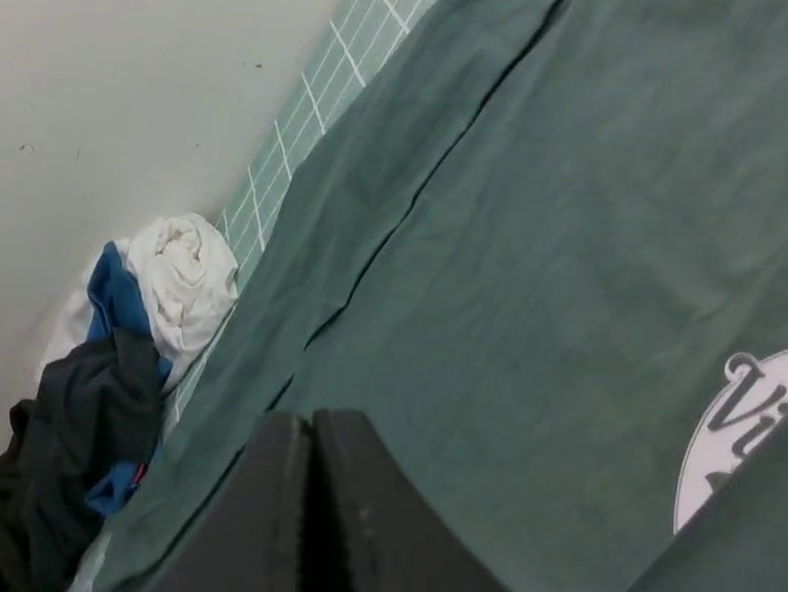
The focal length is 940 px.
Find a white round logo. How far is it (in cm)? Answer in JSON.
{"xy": [774, 381], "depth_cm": 25.6}
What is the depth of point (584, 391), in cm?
32.2
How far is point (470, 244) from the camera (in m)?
0.423
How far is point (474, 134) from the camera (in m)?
0.459
